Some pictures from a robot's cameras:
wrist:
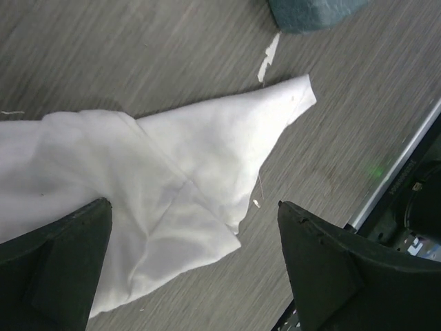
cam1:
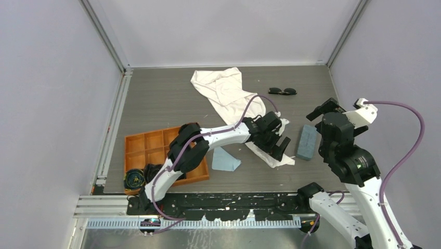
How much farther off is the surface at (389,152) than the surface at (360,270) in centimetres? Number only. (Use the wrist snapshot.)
17.4
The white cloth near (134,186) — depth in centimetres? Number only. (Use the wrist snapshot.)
14.6
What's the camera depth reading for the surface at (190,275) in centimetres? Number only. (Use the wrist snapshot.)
19.1
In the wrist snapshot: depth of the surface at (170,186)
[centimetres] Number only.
15.6
